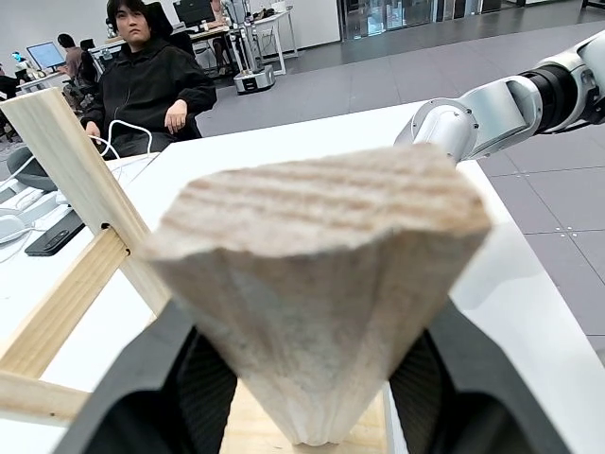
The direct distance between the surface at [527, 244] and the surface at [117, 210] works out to 375 millimeters.
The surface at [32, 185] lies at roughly 583 millimeters from the camera.
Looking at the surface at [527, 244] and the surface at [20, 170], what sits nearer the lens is the surface at [527, 244].
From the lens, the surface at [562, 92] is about 267 millimeters away.
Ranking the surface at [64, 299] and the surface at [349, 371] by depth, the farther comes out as the surface at [64, 299].
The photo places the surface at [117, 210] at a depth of 191 millimeters.
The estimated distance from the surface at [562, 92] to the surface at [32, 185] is 864 millimeters.
